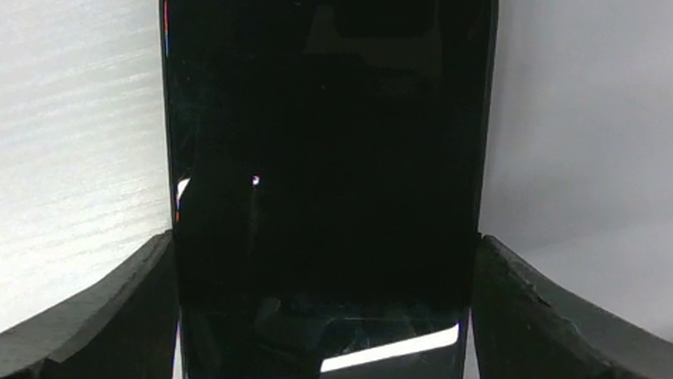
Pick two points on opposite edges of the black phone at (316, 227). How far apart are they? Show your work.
Actual size ≈ 6.8 cm
Edge pixels: (173, 224), (475, 232)
Size in the image = sqrt((475 - 173)^2 + (232 - 224)^2) = 302 px
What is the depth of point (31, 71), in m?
0.14
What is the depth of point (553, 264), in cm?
15.2
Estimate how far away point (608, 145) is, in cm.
14.4
